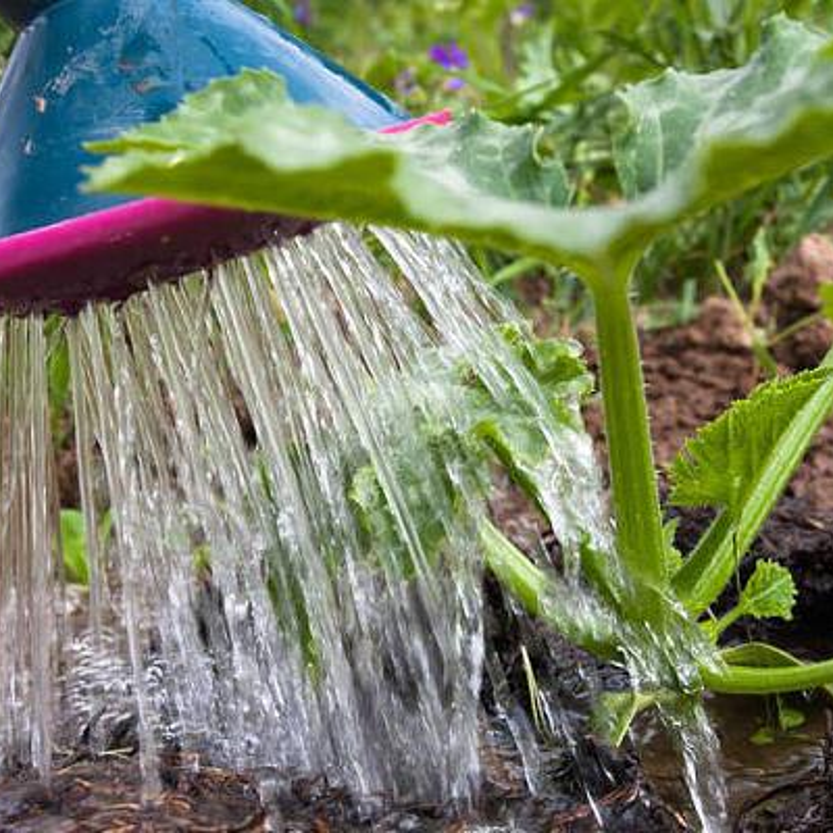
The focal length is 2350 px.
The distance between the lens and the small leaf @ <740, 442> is 0.706 m.
